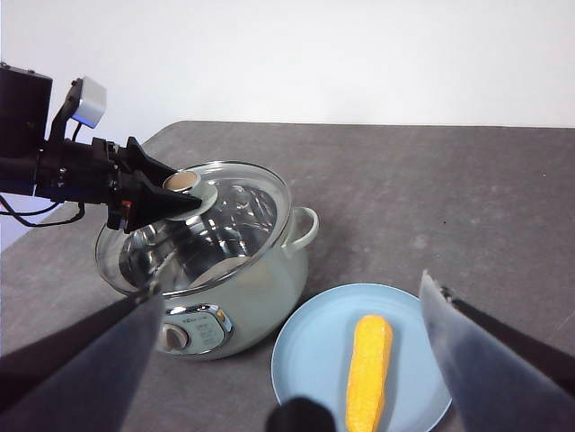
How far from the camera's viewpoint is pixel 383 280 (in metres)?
0.54

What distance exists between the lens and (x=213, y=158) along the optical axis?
0.90 m

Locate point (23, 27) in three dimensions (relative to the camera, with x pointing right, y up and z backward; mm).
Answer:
(-724, 500, -1079)

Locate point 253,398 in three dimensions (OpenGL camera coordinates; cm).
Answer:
(-4.5, -20.3, -45.1)

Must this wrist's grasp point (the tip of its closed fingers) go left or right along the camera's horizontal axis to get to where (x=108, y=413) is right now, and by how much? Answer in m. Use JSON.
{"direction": "left", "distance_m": 0.043}

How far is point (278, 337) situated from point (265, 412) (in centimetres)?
7.9

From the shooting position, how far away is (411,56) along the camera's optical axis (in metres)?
0.73

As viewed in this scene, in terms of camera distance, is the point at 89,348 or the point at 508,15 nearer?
the point at 89,348

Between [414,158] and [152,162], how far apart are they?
0.46 metres

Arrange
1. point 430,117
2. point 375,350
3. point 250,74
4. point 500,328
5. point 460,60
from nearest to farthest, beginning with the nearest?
point 500,328
point 375,350
point 460,60
point 430,117
point 250,74

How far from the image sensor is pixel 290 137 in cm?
89.3

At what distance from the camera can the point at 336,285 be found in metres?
0.55

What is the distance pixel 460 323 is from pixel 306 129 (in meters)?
0.83

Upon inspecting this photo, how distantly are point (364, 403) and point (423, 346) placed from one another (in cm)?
10.4

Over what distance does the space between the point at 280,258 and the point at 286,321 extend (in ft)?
0.33

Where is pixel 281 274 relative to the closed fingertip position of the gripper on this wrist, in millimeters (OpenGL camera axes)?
(-15, -43, -329)

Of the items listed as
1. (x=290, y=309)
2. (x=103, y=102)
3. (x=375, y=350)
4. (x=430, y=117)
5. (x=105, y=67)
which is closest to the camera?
(x=103, y=102)

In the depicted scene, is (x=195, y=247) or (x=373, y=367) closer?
(x=373, y=367)

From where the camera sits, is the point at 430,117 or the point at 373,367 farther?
the point at 430,117

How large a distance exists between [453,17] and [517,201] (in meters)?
0.32

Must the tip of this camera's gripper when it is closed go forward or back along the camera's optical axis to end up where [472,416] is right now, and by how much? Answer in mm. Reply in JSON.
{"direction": "back", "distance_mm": 33}

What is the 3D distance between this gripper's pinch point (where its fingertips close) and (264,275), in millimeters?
313

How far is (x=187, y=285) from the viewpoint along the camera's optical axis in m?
0.55

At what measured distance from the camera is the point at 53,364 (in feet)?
0.26

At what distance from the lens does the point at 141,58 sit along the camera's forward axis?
100.5 cm

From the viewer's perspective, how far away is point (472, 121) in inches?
30.03

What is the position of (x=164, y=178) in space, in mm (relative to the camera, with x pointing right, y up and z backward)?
(-151, 42, -472)
